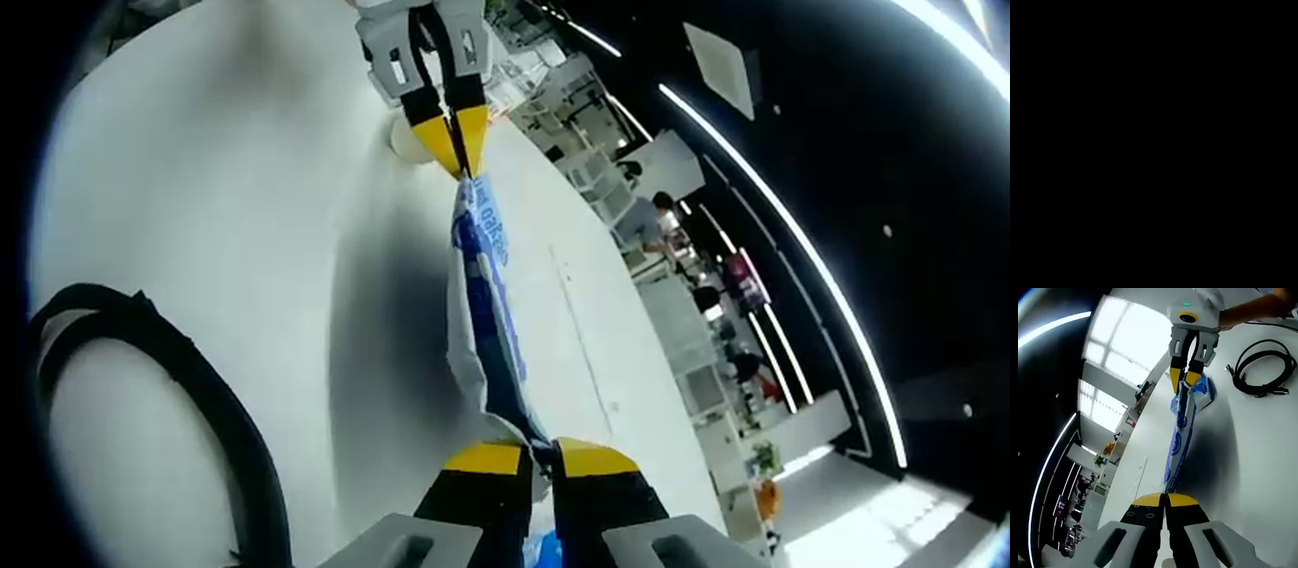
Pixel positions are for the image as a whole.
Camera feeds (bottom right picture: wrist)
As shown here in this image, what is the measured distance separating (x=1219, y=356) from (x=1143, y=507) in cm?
46.5

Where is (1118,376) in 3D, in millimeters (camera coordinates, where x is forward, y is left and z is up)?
(2776, 986, 1262)

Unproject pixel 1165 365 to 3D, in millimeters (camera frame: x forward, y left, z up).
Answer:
(2222, -123, 1225)

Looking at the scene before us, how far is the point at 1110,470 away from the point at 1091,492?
1915mm

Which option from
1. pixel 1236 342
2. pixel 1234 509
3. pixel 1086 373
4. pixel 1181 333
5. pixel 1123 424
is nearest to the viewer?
pixel 1234 509

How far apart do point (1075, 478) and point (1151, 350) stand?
572.0cm

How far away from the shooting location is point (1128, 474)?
0.553 metres

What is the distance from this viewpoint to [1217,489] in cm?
13.7

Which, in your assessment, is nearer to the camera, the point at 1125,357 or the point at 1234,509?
the point at 1234,509

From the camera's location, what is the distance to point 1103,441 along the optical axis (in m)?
5.249

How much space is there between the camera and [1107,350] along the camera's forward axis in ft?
7.365

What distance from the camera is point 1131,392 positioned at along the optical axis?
301.3 centimetres

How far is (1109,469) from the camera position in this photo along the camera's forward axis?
10.021 feet

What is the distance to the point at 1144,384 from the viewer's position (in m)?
2.290

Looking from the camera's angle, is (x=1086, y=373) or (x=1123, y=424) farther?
(x=1123, y=424)

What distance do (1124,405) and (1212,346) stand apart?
139.91 inches

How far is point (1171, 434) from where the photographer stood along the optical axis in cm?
36.4
